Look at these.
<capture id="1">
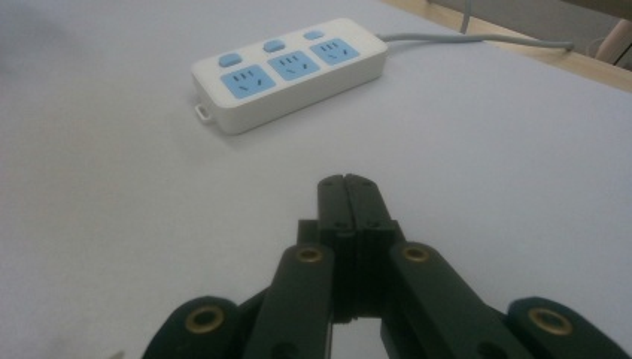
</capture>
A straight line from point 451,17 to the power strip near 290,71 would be 317 mm long.
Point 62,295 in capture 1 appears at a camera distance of 179 mm.
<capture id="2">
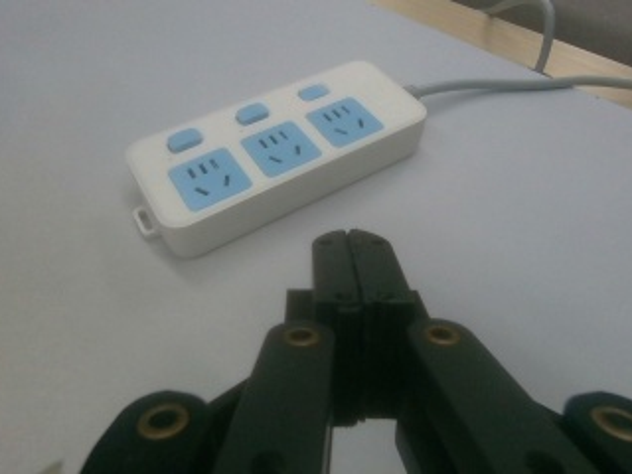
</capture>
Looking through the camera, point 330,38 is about 356 mm away.
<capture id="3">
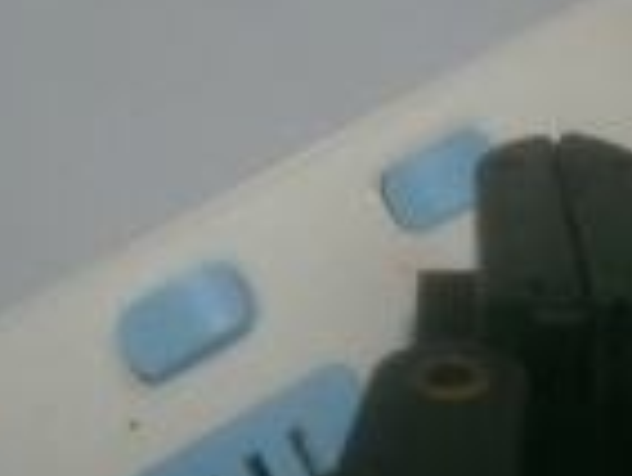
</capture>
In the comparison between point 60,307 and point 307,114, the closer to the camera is point 60,307.
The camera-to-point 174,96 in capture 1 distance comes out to 286 mm.
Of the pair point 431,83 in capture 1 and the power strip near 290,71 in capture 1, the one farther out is point 431,83 in capture 1.
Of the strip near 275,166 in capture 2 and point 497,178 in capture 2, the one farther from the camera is point 497,178 in capture 2.
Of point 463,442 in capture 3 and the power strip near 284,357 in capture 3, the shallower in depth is point 463,442 in capture 3.
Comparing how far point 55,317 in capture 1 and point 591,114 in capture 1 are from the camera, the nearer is point 55,317 in capture 1.
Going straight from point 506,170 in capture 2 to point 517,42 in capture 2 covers 210 mm.
